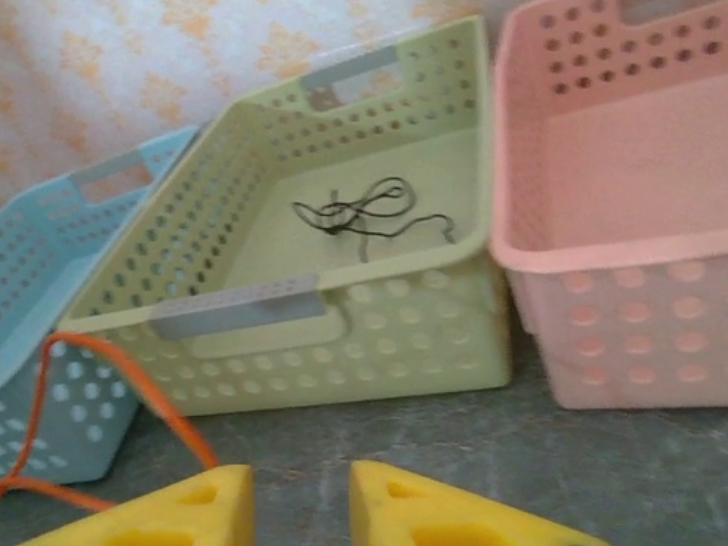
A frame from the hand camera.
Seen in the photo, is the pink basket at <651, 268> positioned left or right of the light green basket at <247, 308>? right
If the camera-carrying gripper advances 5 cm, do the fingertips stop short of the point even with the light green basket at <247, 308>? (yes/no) yes
